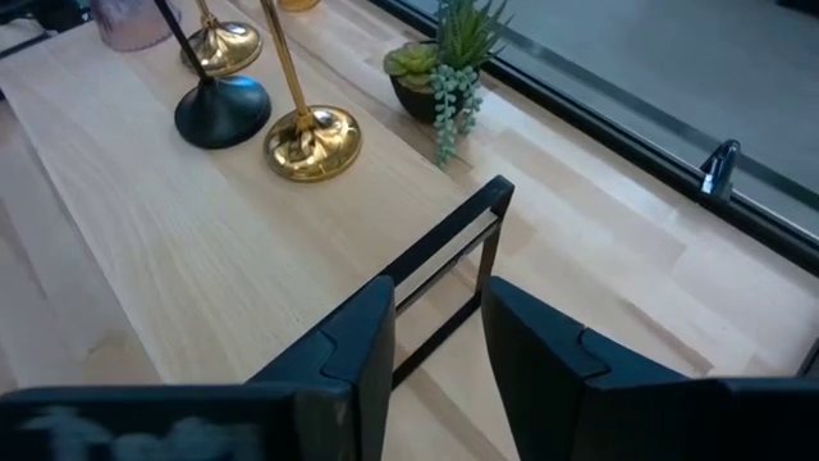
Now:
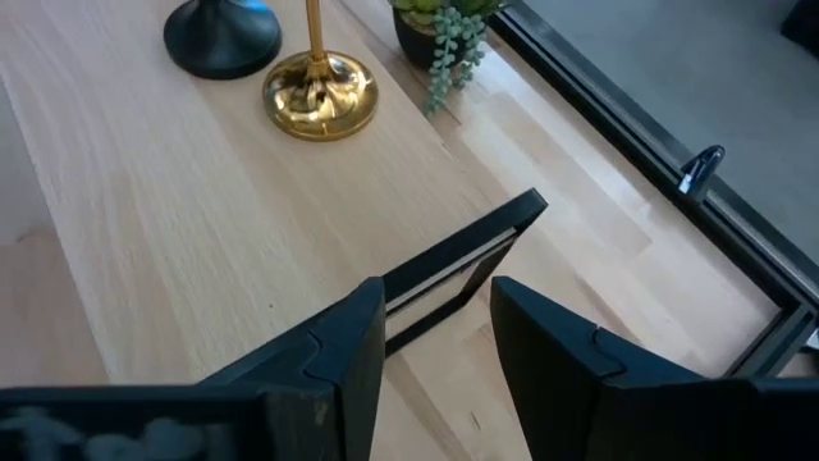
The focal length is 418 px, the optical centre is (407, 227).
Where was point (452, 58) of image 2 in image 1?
[453, 109]
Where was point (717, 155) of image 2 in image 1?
[733, 149]
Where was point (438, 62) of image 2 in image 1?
[440, 115]
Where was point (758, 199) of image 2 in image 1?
[801, 173]
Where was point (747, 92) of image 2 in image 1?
[761, 69]
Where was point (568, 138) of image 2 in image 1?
[581, 161]
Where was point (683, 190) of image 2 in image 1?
[707, 190]
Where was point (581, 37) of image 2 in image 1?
[577, 51]
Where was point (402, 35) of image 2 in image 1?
[403, 98]
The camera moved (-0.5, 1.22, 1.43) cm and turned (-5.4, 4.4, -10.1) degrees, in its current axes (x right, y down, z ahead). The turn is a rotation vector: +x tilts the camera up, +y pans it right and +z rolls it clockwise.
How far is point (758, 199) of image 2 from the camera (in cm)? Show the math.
Same point in image 1: (801, 173)
Lens distortion: small
Without the rotation = (801, 173) rotated by (5.4, -4.4, 10.1) degrees = (754, 201)
Parallax in x = 754 - 758 = -4 px, too small to triangulate
Estimated depth ≈ 151.5 cm
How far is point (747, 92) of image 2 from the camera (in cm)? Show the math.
Same point in image 1: (761, 69)
Lens distortion: small
Without the rotation = (761, 69) rotated by (5.4, -4.4, 10.1) degrees = (744, 95)
Parallax in x = 744 - 747 = -3 px, too small to triangulate
Estimated depth ≈ 175.7 cm
